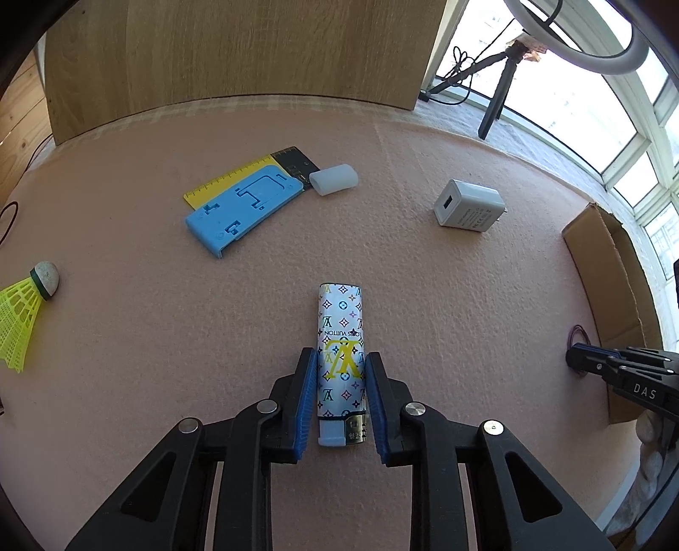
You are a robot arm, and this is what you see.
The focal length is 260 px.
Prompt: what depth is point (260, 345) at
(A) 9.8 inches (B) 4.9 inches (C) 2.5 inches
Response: B

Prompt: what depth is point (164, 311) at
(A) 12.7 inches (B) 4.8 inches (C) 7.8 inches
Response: B

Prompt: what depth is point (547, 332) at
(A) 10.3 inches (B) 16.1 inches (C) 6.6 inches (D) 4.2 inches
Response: C

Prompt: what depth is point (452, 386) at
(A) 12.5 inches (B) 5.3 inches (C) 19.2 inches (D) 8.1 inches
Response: B

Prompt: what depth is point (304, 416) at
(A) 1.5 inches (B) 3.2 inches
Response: B

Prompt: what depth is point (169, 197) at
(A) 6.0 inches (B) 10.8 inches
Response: A

